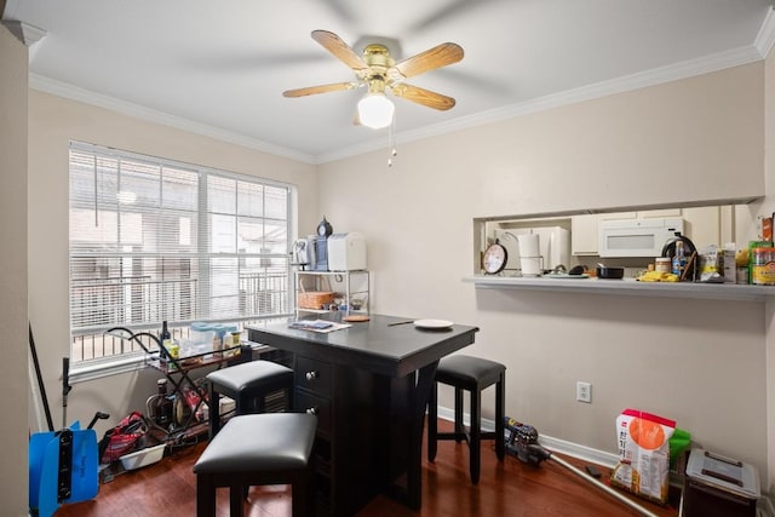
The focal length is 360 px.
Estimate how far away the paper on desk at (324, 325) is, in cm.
204.6
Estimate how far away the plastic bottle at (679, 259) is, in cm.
210.4
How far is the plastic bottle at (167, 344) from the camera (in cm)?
276.4
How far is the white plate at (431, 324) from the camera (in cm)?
204.7
